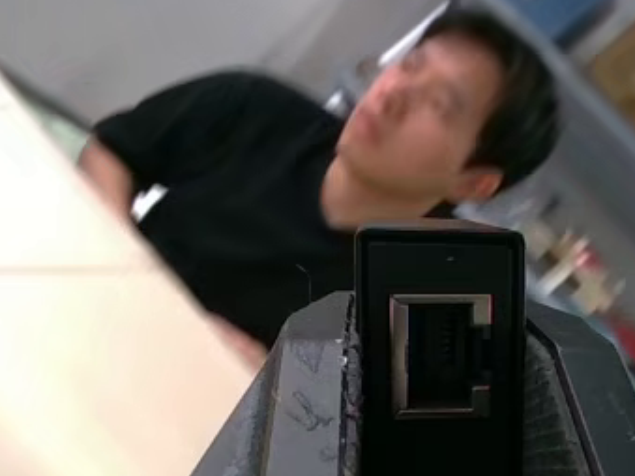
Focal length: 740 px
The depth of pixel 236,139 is 37 inches.
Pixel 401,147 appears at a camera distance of 35 inches.
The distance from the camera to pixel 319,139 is 37 inches.
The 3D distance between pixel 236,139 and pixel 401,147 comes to 8 inches.
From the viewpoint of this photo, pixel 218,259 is 36 inches away.
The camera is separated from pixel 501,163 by 35 inches.
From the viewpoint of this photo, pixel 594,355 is 3 inches away.
